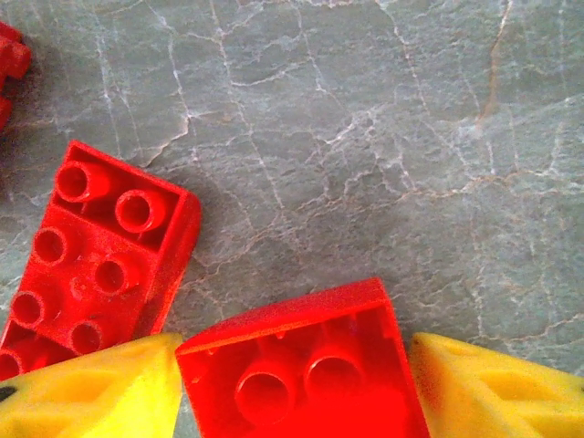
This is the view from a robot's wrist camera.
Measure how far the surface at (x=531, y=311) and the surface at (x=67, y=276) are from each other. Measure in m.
about 0.114 m
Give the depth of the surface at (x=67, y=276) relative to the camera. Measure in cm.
about 8.4 cm
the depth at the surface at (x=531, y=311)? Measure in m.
about 0.089 m
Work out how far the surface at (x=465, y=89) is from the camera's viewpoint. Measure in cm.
about 8.8 cm
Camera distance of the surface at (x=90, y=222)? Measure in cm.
about 8.4 cm
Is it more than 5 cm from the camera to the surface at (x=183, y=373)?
yes
